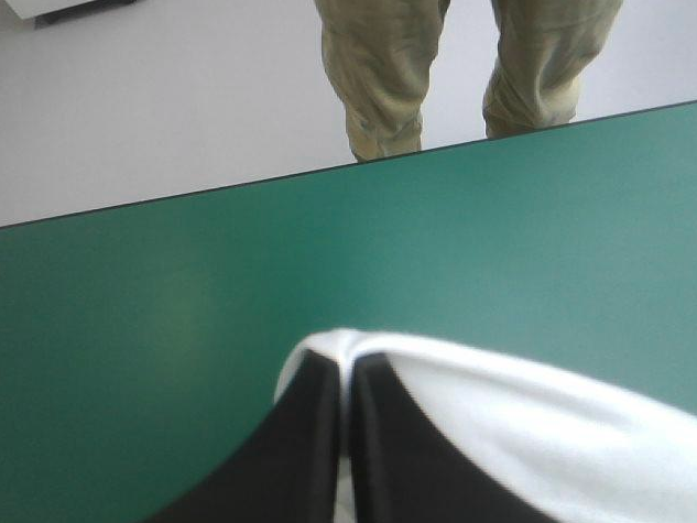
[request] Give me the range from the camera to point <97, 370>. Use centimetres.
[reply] 30.4 centimetres
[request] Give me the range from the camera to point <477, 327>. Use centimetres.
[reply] 28.0 centimetres
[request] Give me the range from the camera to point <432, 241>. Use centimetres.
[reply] 30.5 centimetres
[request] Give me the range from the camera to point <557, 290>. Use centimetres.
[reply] 28.2 centimetres
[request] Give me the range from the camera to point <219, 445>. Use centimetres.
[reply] 27.5 centimetres
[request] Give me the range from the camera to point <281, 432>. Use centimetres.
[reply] 8.1 centimetres
